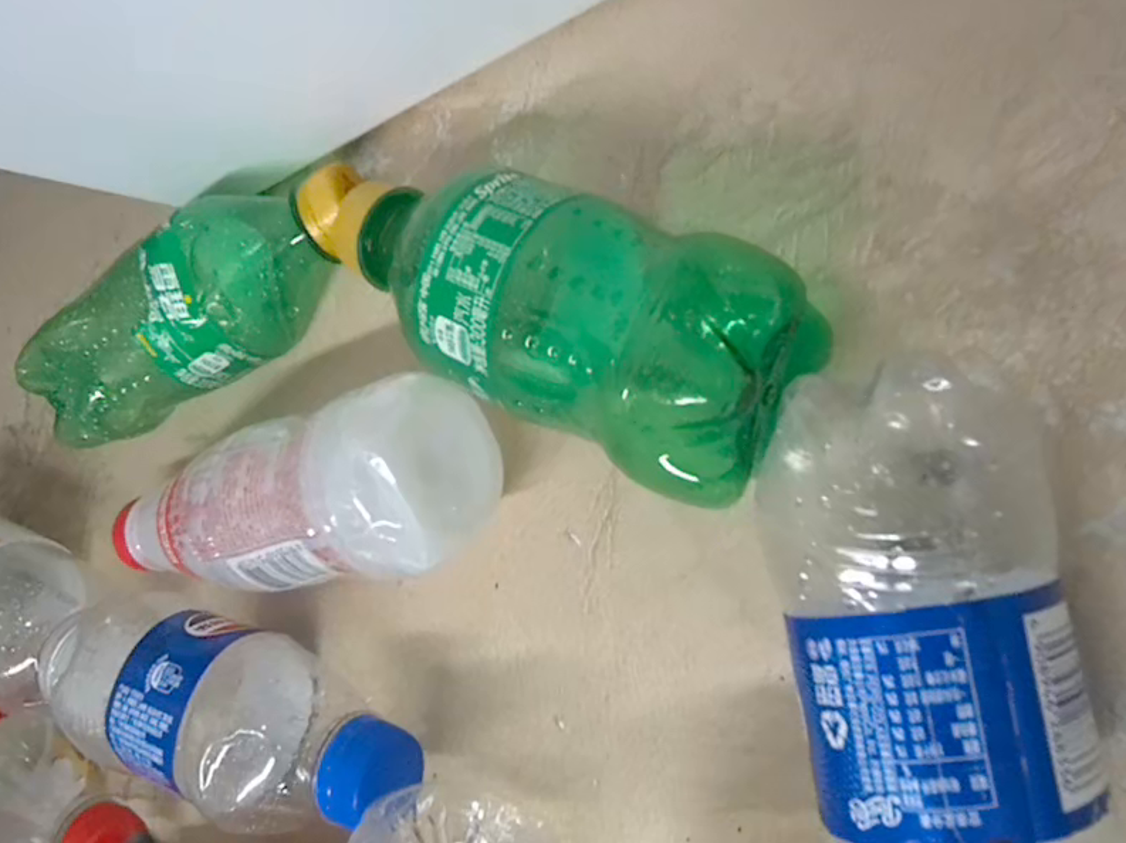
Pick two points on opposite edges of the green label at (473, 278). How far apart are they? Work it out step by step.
Physical size ≈ 5.0 cm
Edge pixels: (440, 354), (520, 175)
Apparent size = √((520 − 440)² + (354 − 175)²) = 196 px
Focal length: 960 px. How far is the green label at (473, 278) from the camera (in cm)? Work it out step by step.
Distance = focal length × physical size ÷ apparent size = 960 × 5.0 ÷ 196 = 24.5 cm
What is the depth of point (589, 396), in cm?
23.3
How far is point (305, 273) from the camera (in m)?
0.358
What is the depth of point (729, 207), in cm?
27.5
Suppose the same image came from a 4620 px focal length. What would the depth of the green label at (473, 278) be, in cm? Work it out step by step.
Distance = focal length × physical size ÷ apparent size = 4620 × 5.0 ÷ 196 = 117.9 cm
